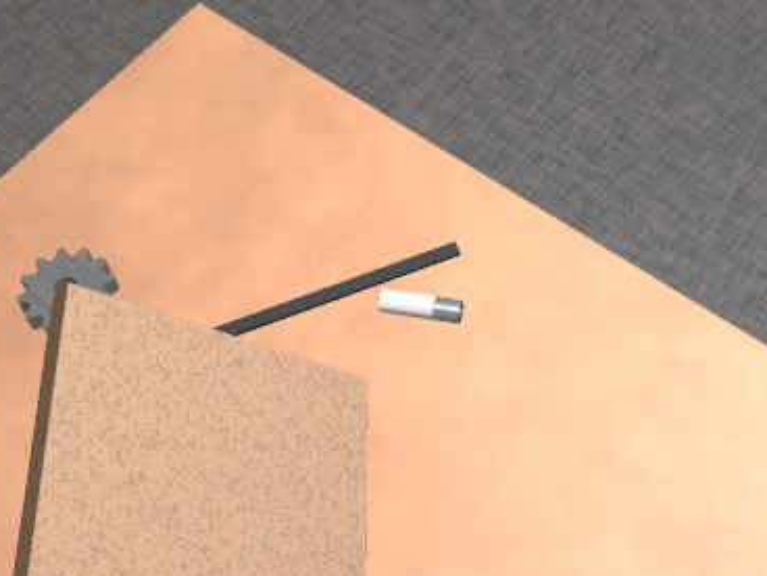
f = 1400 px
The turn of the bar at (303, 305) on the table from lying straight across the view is 20 deg.
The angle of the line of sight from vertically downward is 31 deg.
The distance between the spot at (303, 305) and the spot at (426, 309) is 77mm.
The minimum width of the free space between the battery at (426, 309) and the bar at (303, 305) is 10mm.
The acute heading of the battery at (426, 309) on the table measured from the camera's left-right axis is 13 deg.
